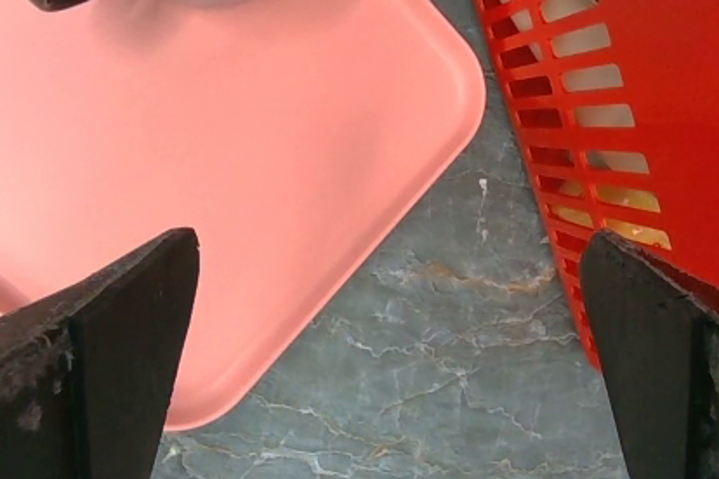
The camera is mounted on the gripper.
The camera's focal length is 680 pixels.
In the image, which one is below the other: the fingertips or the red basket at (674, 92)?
The fingertips.
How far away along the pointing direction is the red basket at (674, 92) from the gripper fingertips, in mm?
70 mm.
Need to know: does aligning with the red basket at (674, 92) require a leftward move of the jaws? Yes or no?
No.
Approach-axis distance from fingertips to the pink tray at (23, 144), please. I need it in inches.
3.8 in.
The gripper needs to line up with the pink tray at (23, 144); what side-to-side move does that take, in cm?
14.5 cm to the left.
